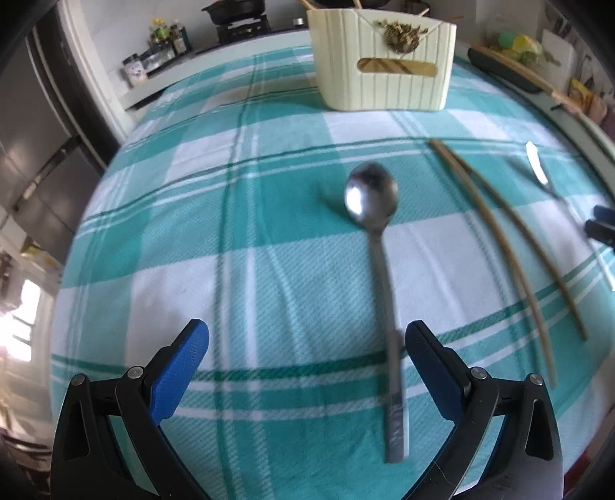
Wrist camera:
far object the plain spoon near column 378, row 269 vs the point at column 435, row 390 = the plain spoon near column 378, row 269
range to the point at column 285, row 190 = 7.0 in
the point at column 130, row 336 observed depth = 5.1 in
